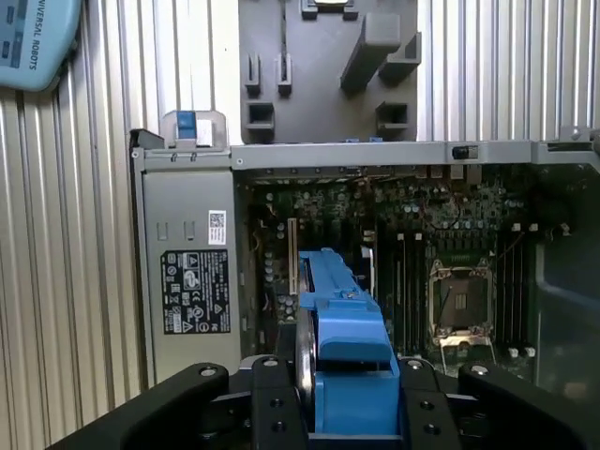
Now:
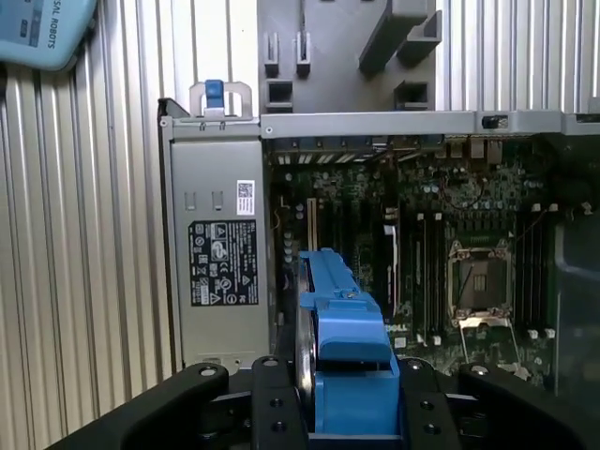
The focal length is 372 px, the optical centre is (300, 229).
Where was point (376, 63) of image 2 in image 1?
[356, 84]
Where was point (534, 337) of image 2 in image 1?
[515, 355]
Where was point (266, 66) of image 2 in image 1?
[247, 86]
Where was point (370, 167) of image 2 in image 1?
[351, 187]
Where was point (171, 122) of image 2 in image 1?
[142, 153]
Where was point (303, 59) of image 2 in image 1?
[283, 80]
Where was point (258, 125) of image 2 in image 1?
[229, 156]
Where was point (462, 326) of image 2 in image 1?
[443, 345]
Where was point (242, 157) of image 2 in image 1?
[213, 188]
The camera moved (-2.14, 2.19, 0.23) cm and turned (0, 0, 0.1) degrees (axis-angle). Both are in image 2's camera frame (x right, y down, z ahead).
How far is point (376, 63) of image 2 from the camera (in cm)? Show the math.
In image 1: (356, 84)
Lens distortion: small
With the camera's turn undone = (356, 84) rotated by (0, 0, -0.1) degrees = (356, 84)
Disparity in y = 84 − 63 = 21 px
Pixels from centre = 84 − 229 = -145 px
Depth = (focal length × move down − pixels from centre × move ahead) / disparity = (372 × 2.19 − (-145) × 0.23) / 21 = (814.68 − (-33.35)) / 21 = 848.03 / 21 = 40.4 cm
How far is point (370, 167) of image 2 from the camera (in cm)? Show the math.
In image 1: (351, 187)
Lens distortion: small
With the camera's turn undone = (351, 187) rotated by (0, 0, -0.1) degrees = (351, 187)
Disparity in y = 187 − 167 = 20 px
Pixels from centre = 187 − 229 = -42 px
Depth = (focal length × move down − pixels from centre × move ahead) / disparity = (372 × 2.19 − (-42) × 0.23) / 20 = (814.68 − (-9.66)) / 20 = 824.34 / 20 = 41.2 cm
